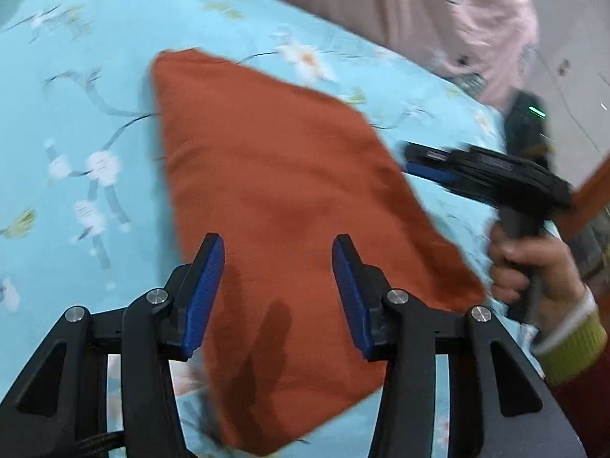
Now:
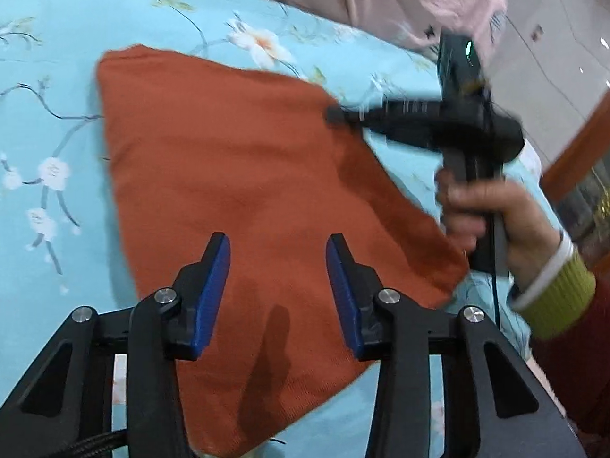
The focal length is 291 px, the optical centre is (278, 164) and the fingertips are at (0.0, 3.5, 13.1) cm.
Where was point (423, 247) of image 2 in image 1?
[450, 277]
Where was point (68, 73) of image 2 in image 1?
[119, 67]
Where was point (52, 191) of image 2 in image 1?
[101, 185]
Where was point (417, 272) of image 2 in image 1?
[442, 299]
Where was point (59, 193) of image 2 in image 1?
[108, 188]
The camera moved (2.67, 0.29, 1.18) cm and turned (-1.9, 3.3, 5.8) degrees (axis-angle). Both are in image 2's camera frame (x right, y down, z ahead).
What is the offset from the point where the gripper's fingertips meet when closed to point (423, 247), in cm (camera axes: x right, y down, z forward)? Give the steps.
Same point in image 1: (450, 277)
Lens distortion: too large to triangulate
Estimated depth: about 22.7 cm
Right of the camera: about 12.9 cm
Down from the camera: about 7.3 cm
Offset = (right, down, depth) - fingertips = (12.9, 7.3, 22.7) - (0.0, 3.5, 13.1) = (12.9, 3.8, 9.6) cm
If I closed now, would that point be between the fingertips? no
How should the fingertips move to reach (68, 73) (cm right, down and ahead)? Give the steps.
Same point in image 1: (119, 67)
Lens distortion: too large to triangulate
Estimated depth: about 22.6 cm
Right of the camera: about -21.1 cm
Down from the camera: about -9.1 cm
Offset = (right, down, depth) - fingertips = (-21.1, -9.1, 22.6) - (0.0, 3.5, 13.1) = (-21.1, -12.6, 9.5) cm
If I closed now, would that point be between the fingertips? no
